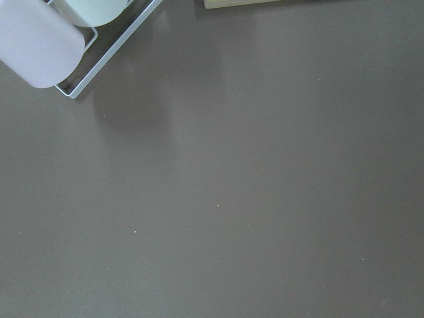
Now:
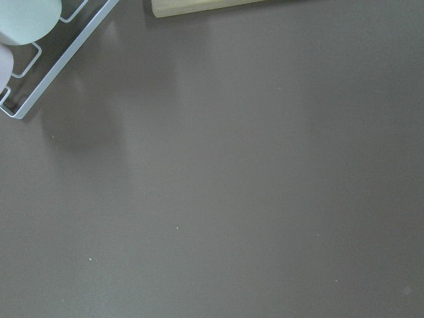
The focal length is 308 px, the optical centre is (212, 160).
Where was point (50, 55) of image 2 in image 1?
[103, 41]
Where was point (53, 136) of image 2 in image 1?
[105, 116]
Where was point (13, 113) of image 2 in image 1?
[68, 93]
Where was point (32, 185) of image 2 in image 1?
[82, 160]
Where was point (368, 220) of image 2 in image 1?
[397, 205]
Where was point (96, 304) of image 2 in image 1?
[139, 273]
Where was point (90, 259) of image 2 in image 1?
[135, 231]
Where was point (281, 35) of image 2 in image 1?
[322, 30]
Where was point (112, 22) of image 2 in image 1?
[164, 11]
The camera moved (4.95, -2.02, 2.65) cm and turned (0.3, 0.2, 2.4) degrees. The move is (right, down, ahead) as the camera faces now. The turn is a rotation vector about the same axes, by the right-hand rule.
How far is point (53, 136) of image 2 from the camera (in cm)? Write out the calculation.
Match in image 1: (105, 116)
Lens distortion: small
Corrected for the turn = (105, 116) rotated by (-0.3, -0.2, -2.4) degrees = (102, 122)
Parallax in x = 102 - 53 = 49 px
Pixels from centre = 102 - 212 = -110 px
Depth = (focal length × move right - pixels from centre × move ahead) / parallax = (308 × 4.95 - (-110) × 2.65) / 49 = (1524.6 - (-291.5)) / 49 = 1816.1 / 49 = 37.1 cm
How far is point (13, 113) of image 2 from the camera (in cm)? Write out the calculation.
Match in image 1: (68, 93)
Lens distortion: small
Corrected for the turn = (68, 93) rotated by (-0.3, -0.2, -2.4) degrees = (64, 101)
Parallax in x = 64 - 13 = 51 px
Pixels from centre = 64 - 212 = -148 px
Depth = (focal length × move right - pixels from centre × move ahead) / parallax = (308 × 4.95 - (-148) × 2.65) / 51 = (1524.6 - (-392.2)) / 51 = 1916.8 / 51 = 37.6 cm
